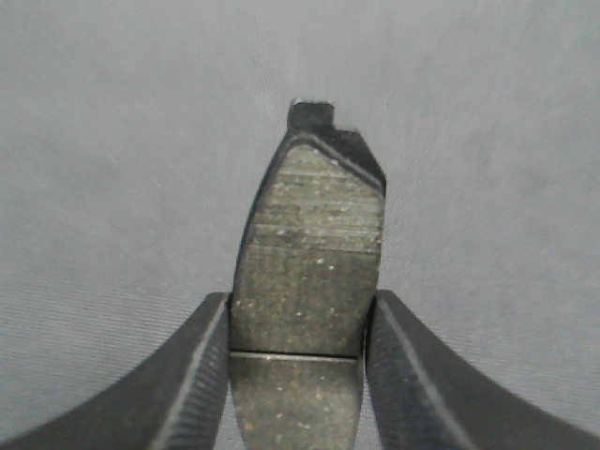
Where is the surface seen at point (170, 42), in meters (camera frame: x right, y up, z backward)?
(-0.105, 0.136, -0.380)

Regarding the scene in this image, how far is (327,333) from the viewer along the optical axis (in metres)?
0.12

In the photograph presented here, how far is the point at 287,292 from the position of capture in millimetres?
115

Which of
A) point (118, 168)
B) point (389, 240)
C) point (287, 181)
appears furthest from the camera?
point (118, 168)

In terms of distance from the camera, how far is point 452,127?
13.65 inches

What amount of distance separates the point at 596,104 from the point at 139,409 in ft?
1.27

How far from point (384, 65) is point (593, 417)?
277 mm

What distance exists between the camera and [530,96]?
353 millimetres

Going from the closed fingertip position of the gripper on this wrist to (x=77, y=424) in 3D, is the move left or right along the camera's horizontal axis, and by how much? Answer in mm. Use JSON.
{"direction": "left", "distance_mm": 31}

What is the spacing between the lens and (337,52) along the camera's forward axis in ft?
1.22

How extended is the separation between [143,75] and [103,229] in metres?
0.13

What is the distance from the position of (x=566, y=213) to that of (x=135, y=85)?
0.33 metres

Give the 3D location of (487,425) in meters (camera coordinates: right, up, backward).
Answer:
(0.026, -0.030, -0.064)

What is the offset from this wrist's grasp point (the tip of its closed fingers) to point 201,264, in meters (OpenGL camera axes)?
(-0.068, -0.008, -0.199)

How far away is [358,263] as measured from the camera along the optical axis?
114 mm

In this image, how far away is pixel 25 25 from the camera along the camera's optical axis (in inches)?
15.39

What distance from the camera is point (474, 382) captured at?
3.04 inches

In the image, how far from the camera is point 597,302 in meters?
0.30

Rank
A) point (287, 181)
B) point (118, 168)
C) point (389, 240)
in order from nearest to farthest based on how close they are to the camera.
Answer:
point (287, 181) < point (389, 240) < point (118, 168)

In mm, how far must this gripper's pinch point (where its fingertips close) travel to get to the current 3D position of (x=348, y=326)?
13

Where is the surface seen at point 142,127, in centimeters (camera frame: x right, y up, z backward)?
(-11.9, 6.2, -35.5)

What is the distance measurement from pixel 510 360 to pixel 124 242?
267mm

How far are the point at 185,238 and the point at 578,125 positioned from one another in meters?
0.30

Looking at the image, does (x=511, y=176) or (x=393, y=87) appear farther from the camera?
(x=393, y=87)

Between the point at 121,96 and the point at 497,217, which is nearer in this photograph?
the point at 497,217

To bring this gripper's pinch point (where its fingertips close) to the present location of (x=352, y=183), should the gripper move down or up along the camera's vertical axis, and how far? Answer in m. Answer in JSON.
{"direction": "up", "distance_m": 0.037}

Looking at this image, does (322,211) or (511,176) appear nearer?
(322,211)
